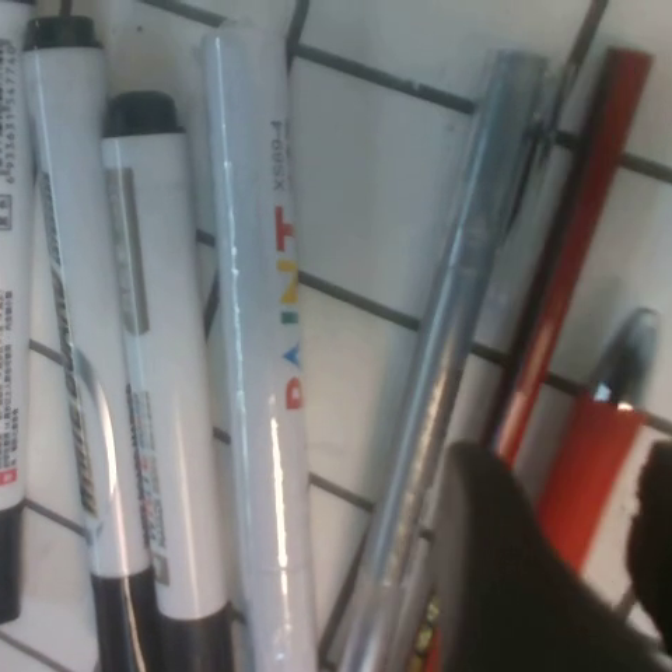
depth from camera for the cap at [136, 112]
Close to 16 cm.
